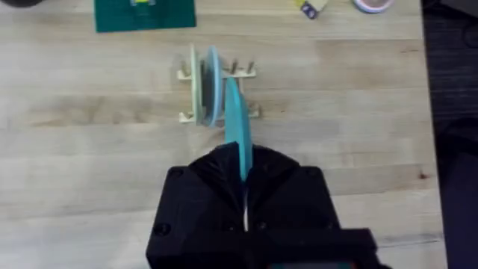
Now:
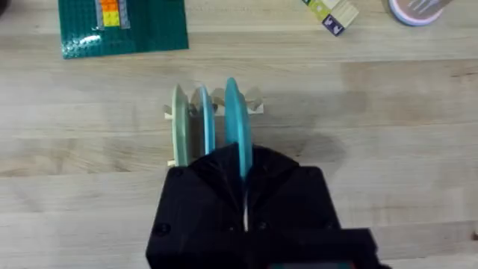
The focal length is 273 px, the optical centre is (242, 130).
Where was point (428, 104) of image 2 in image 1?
[383, 73]
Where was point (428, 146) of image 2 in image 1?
[384, 105]
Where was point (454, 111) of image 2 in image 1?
[403, 79]
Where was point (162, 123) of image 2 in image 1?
[175, 84]
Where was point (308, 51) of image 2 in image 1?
[290, 31]
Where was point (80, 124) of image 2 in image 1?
[108, 84]
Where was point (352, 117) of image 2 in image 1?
[325, 82]
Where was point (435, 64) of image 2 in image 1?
[388, 43]
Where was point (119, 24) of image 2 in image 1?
[147, 1]
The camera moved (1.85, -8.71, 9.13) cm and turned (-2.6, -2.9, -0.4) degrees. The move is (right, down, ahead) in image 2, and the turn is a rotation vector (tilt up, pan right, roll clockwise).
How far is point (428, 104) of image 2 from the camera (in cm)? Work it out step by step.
In image 1: (383, 73)
Lens distortion: small
With the camera's turn undone = (383, 73) rotated by (2.6, 2.9, 0.4) degrees = (403, 59)
Disparity in y = 59 - 104 = -45 px
Pixels from centre = 59 - 130 = -71 px
Depth = (focal length * move down - pixels from centre * move ahead) / disparity = (273 * (-8.71) - (-71) * 9.13) / (-45) = (-2377.83 - (-648.23)) / (-45) = -1729.6 / (-45) = 38.4 cm
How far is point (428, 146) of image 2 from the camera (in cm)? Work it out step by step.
In image 1: (384, 105)
Lens distortion: small
With the camera's turn undone = (384, 105) rotated by (2.6, 2.9, 0.4) degrees = (403, 93)
Disparity in y = 93 - 146 = -53 px
Pixels from centre = 93 - 130 = -37 px
Depth = (focal length * move down - pixels from centre * move ahead) / disparity = (273 * (-8.71) - (-37) * 9.13) / (-53) = (-2377.83 - (-337.81)) / (-53) = -2040.02 / (-53) = 38.5 cm
